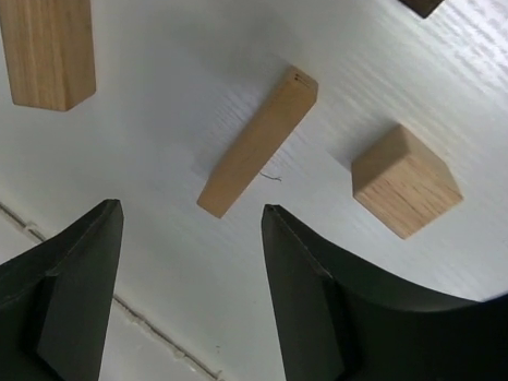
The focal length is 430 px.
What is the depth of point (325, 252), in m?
0.10
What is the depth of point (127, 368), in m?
0.30
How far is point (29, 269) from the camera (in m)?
0.09
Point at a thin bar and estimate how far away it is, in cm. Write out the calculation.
Pixel: (258, 143)
Opposite edges: (207, 211), (308, 76)
Apparent size = sqrt((308 - 207)^2 + (211 - 76)^2) = 169 px
True size: about 7.6 cm
Depth = focal length * true size / apparent size = 430 * 7.6 / 169 = 19.3 cm
